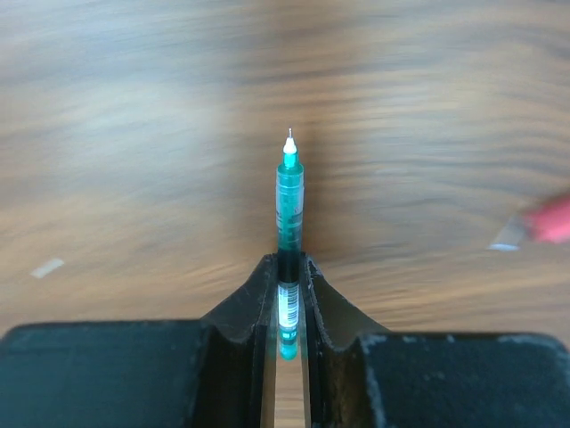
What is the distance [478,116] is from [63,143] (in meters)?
0.152

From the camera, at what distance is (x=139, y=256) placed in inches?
6.31

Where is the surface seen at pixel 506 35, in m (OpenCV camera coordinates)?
(0.066, -0.057, 0.107)

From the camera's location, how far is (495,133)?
124 mm

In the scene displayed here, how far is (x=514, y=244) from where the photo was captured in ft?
0.489

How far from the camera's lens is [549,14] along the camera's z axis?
10.4 centimetres

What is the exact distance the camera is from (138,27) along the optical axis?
0.360ft

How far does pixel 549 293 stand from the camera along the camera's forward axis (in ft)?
0.536

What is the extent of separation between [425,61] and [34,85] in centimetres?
13.3

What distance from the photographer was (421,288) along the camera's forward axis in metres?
0.164

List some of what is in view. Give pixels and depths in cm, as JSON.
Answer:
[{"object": "pen", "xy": [290, 192], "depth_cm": 11.9}, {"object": "red cap", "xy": [549, 220], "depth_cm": 13.5}]

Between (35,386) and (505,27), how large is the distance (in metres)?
0.137

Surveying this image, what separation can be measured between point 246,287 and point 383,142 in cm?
7.1

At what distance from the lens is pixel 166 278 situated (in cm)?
16.7

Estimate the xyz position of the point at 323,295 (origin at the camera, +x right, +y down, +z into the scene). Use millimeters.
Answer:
(9, 21, 97)

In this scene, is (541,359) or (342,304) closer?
(541,359)

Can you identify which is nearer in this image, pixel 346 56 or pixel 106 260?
pixel 346 56

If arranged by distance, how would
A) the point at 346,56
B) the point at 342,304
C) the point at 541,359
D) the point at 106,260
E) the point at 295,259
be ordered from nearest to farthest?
1. the point at 541,359
2. the point at 342,304
3. the point at 346,56
4. the point at 295,259
5. the point at 106,260
